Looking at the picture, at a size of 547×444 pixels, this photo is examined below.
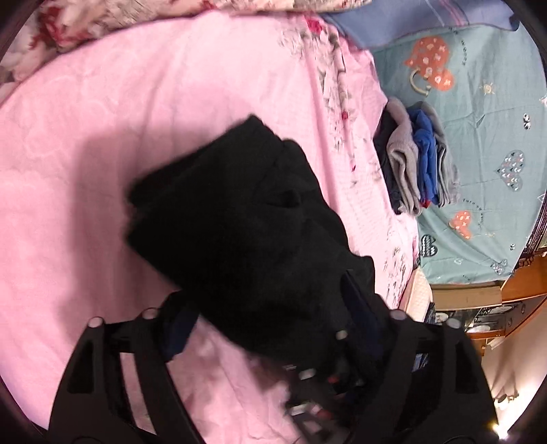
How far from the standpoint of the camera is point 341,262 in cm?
21.8

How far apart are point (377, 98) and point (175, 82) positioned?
0.480 meters

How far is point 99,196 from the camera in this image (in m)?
0.092

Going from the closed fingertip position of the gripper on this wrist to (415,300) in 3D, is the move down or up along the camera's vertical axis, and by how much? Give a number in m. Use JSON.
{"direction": "down", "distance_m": 0.316}

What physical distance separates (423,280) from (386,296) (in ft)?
1.322

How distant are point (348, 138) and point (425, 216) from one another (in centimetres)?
58.2

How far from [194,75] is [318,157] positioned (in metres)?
0.179

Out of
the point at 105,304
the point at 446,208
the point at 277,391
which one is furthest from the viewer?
the point at 446,208

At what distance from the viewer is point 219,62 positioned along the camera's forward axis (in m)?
0.154

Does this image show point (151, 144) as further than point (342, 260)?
No

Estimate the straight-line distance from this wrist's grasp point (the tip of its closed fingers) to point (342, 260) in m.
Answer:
0.119

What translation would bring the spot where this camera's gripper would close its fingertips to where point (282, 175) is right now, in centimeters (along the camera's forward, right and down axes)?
(4.4, 0.8, -7.0)

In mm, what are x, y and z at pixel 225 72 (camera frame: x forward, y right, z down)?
(160, -45, -137)

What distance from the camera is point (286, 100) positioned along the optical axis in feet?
0.720

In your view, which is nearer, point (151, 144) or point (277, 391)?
point (151, 144)

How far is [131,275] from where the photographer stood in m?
0.102

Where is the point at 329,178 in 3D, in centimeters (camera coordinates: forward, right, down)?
(27.1, 7.4, -5.2)

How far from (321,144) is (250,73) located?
133 millimetres

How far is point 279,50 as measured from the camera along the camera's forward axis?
0.211 metres

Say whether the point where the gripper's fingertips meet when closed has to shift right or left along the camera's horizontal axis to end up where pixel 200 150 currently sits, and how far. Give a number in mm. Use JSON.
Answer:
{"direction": "left", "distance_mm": 50}

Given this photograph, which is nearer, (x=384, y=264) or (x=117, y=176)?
(x=117, y=176)

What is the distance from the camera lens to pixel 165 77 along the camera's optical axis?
116 mm

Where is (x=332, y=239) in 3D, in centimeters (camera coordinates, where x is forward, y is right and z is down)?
(22.0, 6.4, 2.3)

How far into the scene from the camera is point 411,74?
366 mm

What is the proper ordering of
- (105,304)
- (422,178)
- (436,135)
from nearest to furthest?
(105,304) < (436,135) < (422,178)

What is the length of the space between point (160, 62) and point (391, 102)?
0.540 metres

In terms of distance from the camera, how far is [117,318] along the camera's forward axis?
8.9 cm
